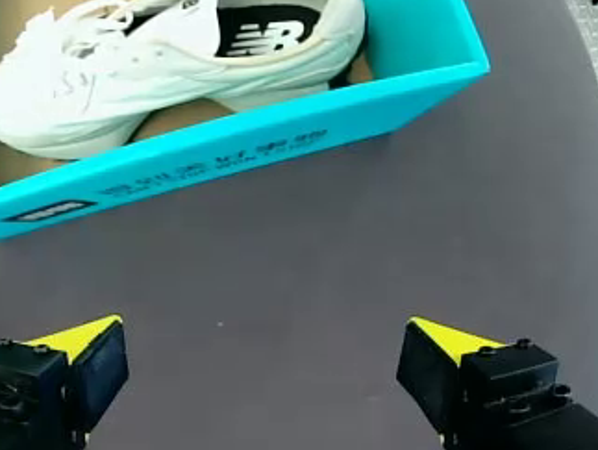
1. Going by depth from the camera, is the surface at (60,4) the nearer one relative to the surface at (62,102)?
No.
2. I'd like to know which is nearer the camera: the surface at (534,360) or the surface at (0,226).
The surface at (534,360).
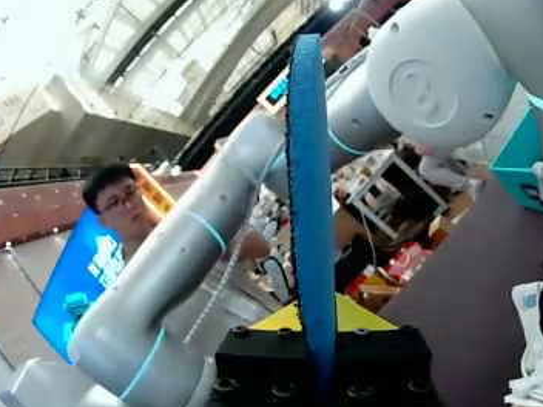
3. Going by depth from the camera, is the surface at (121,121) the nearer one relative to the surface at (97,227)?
No.
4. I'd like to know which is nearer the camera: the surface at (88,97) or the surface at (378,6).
The surface at (88,97).
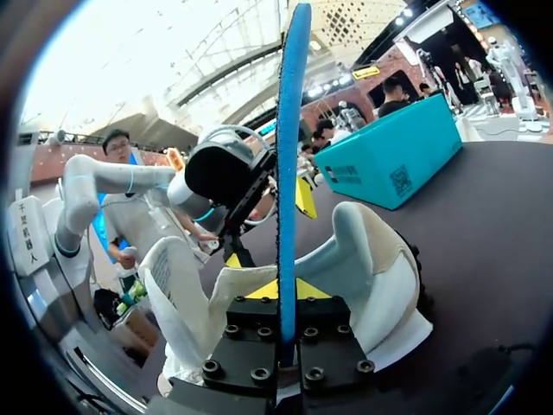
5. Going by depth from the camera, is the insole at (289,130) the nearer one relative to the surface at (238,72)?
Yes.
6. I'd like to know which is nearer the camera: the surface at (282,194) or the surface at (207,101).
The surface at (282,194).
